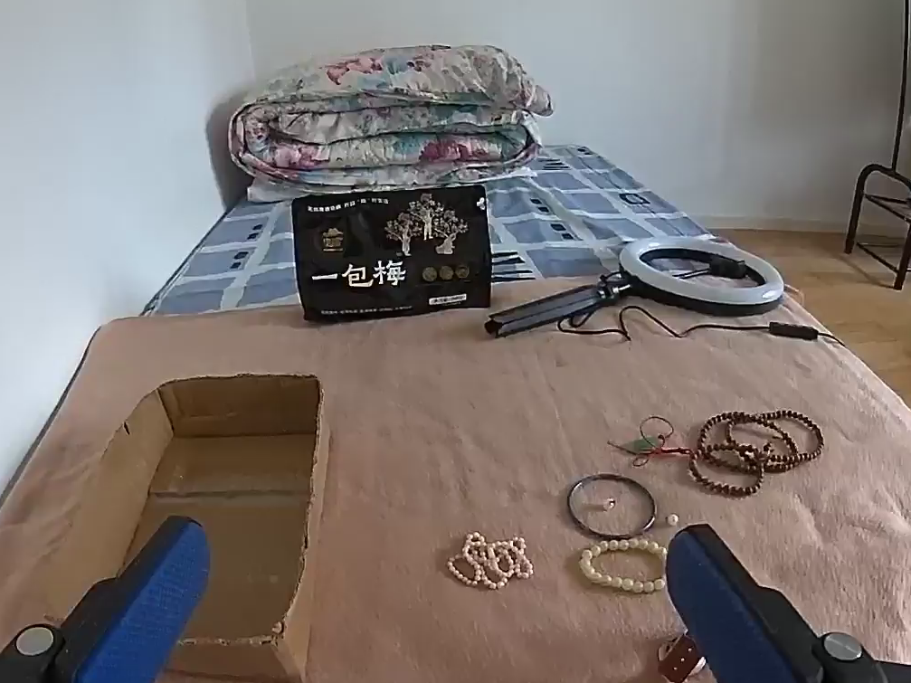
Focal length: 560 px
Input: Tell me if the black snack bag at column 407, row 251 is wider than 0.071 meters. Write 1 for yes and 0 for no.
Output: 1
Input: what length is the black snack bag at column 407, row 251
Output: 0.236 meters
Input: The metal rack at column 894, row 205 is how far from the camera?
Output: 1.445 meters
Input: I'd like the distance from the camera to the cardboard box at column 221, row 450.
Output: 0.479 meters
Input: In this picture, how far from the camera is the black snack bag at column 407, row 251?
Output: 0.660 meters
